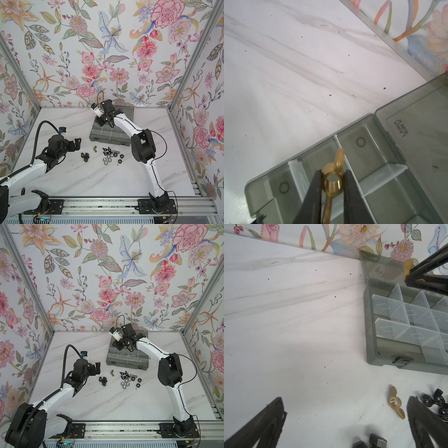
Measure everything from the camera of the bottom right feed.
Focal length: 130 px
1. Quick sanity check: is the loose brass wing nut at (x=394, y=401) closer than 100 millimetres to the end effector tips? (Y/N)
N.
